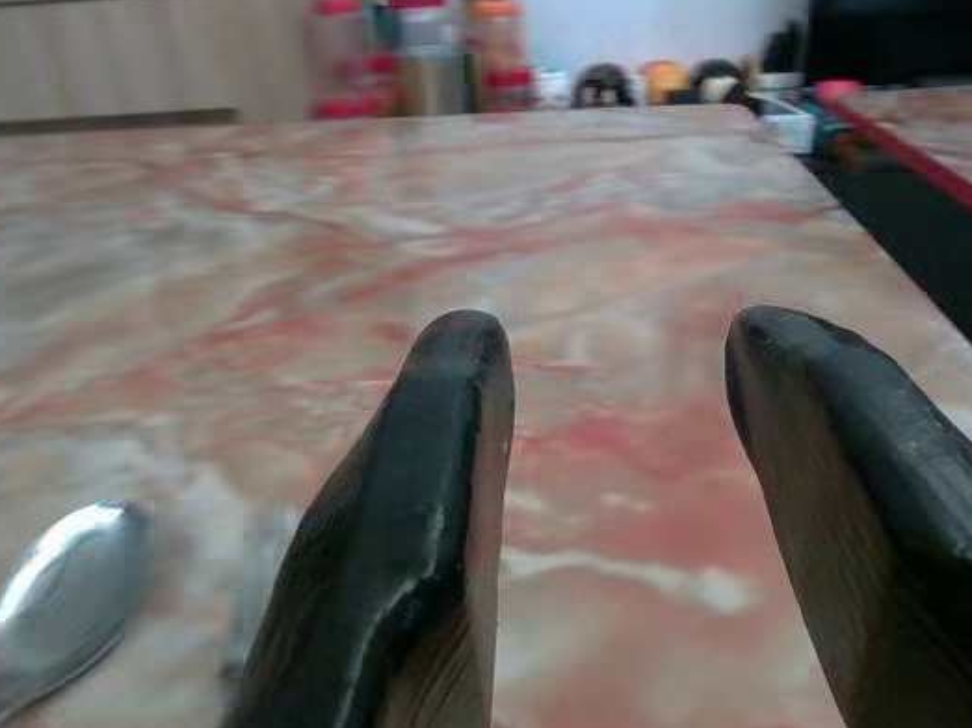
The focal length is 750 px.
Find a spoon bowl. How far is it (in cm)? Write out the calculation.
Position in the image: (64, 595)
Edges: (5, 581), (106, 654)
Span in pixels = sqrt((106 - 5)^2 + (654 - 581)^2) = 125 px
Actual span: about 3.4 cm
Distance = focal length * actual span / span in pixels = 750 * 3.4 / 125 = 20.4 cm
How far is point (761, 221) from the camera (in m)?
0.475
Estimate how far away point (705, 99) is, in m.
1.373
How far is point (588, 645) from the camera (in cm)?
19.5
